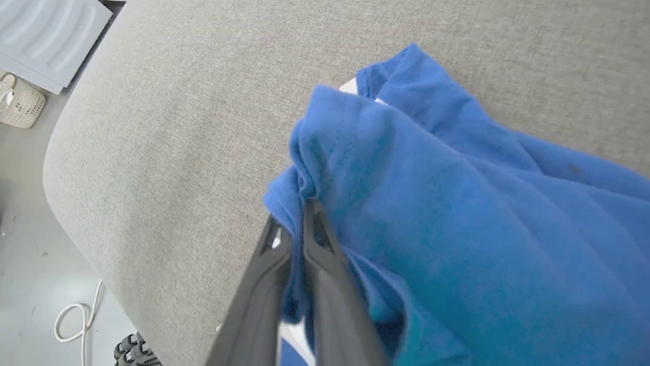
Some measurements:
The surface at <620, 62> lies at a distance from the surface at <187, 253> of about twenty-eight centimetres.
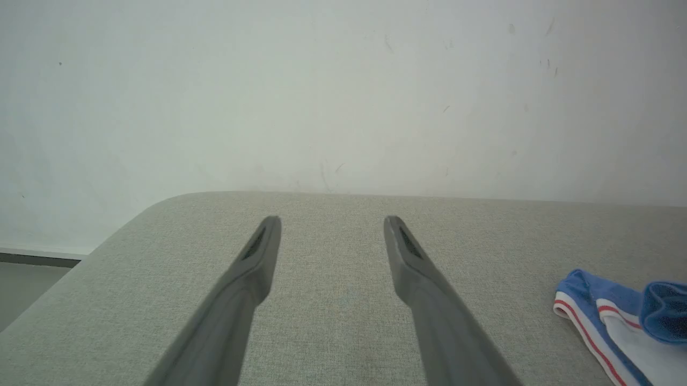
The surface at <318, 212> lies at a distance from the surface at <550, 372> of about thirty centimetres.
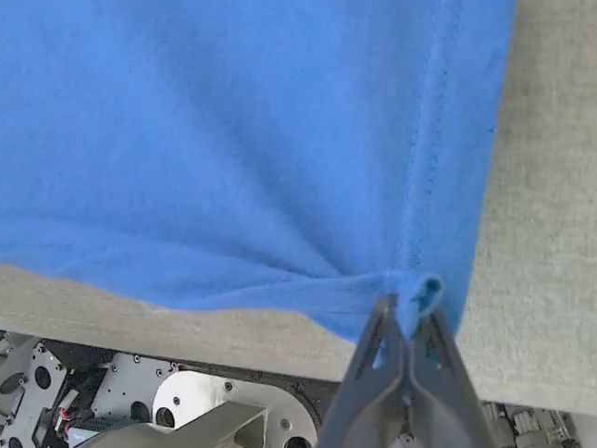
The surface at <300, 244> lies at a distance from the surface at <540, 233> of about six centimetres.
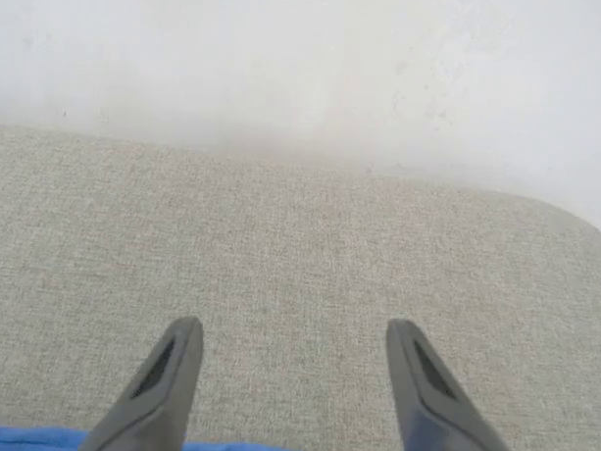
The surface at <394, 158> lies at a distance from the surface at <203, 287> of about twenty-seven centimetres.
